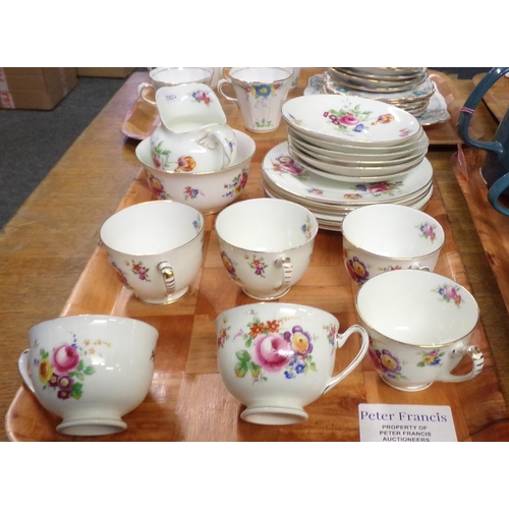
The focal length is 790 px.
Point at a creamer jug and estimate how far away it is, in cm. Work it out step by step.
Pixel: (191, 130)
Endpoints: (176, 86), (205, 171)
Size in the image = sqrt((205 - 176)**2 + (171 - 86)**2) = 90 px
Actual size ~ 8.6 cm
Distance from the camera = focal length * actual size / size in the image = 790 * 8.6 / 90 = 75.5 cm
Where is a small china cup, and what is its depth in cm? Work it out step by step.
Pixel: (281, 357)
Endpoints: (218, 365), (366, 345)
Size in the image = sqrt((366 - 218)**2 + (365 - 345)**2) = 149 px
Actual size ~ 10.6 cm
Distance from the camera = focal length * actual size / size in the image = 790 * 10.6 / 149 = 56.2 cm
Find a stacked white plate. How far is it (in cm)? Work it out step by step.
Pixel: (339, 190)
Endpoints: (264, 182), (431, 194)
Size in the image = sqrt((431 - 264)**2 + (194 - 182)**2) = 167 px
Actual size ~ 15.9 cm
Distance from the camera = focal length * actual size / size in the image = 790 * 15.9 / 167 = 75.2 cm
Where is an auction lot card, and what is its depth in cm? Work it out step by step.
Pixel: (406, 423)
Endpoints: (359, 421), (453, 425)
Size in the image = sqrt((453 - 359)**2 + (425 - 421)**2) = 94 px
Actual size ~ 6.8 cm
Distance from the camera = focal length * actual size / size in the image = 790 * 6.8 / 94 = 57.1 cm
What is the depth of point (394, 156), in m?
0.729
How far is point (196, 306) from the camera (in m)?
0.670
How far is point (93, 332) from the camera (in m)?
0.556
